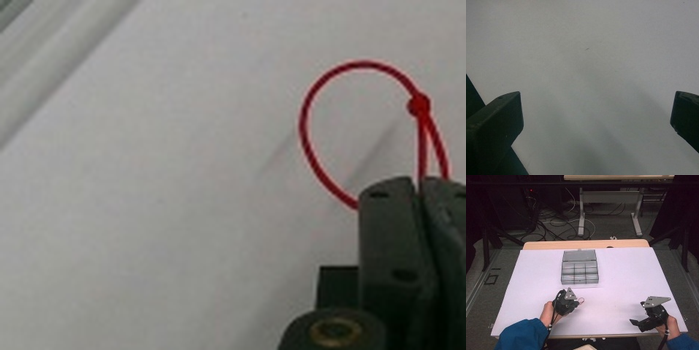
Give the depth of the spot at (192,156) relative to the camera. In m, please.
around 0.153 m

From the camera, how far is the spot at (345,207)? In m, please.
around 0.139 m

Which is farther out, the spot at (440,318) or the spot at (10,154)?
the spot at (10,154)

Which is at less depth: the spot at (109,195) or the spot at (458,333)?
the spot at (458,333)

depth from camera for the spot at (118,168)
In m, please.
around 0.156 m

